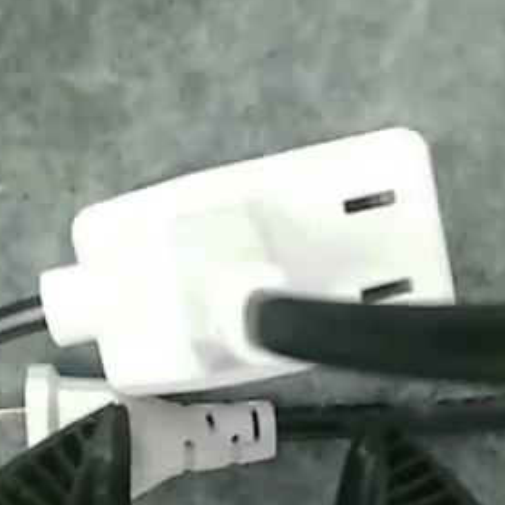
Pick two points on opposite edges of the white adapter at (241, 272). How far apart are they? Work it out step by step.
True size ≈ 5.6 cm
Edge pixels: (48, 318), (442, 226)
Apparent size = √((442 − 48)² + (318 − 226)²) = 405 px
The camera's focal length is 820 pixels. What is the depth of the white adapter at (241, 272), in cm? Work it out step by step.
Depth = focal length × true size / apparent size = 820 × 5.6 / 405 = 11.3 cm
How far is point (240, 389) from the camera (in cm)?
13.0
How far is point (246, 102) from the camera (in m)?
0.12
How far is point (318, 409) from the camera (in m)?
0.13
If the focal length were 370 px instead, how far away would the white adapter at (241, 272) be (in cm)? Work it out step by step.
Depth = focal length × true size / apparent size = 370 × 5.6 / 405 = 5.1 cm
